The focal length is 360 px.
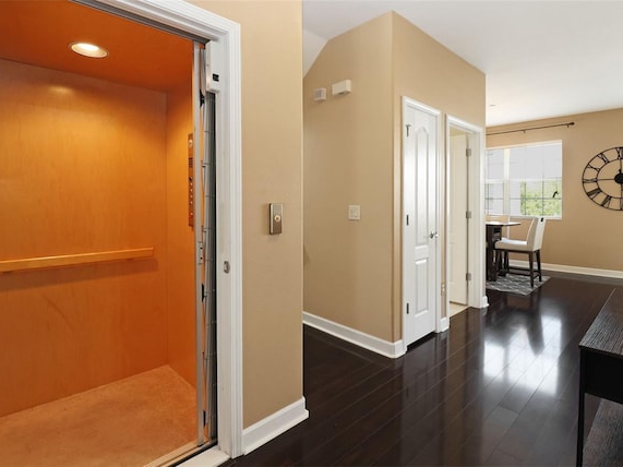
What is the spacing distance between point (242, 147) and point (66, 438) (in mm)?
1818

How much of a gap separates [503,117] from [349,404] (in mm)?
5938

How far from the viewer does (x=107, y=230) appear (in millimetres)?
2535

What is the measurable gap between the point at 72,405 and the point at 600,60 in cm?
562

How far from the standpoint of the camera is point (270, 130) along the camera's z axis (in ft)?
5.97

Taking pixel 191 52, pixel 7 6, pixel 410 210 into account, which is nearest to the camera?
pixel 7 6

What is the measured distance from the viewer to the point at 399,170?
2845mm

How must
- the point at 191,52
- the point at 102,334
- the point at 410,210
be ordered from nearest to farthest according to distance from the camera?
the point at 191,52 → the point at 102,334 → the point at 410,210

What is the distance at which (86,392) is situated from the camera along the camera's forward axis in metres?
2.44

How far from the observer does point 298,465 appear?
1.67 metres

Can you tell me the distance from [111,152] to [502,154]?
22.1 ft

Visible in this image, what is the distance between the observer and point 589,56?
3.58 metres

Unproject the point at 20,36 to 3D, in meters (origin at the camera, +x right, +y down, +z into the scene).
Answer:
(-1.46, -0.99, 1.86)

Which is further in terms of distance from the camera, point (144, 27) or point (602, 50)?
point (602, 50)

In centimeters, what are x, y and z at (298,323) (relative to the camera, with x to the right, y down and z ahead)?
(-7, 50, 201)

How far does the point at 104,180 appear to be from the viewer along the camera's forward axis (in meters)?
2.51

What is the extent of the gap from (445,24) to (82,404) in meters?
3.88

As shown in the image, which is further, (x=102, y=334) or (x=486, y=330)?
(x=486, y=330)

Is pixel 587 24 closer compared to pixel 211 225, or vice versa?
pixel 211 225

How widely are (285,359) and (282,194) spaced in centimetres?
89

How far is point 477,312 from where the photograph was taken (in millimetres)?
3894

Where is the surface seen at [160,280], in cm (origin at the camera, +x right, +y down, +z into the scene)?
(-114, 36, 277)

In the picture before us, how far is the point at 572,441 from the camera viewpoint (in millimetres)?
1755
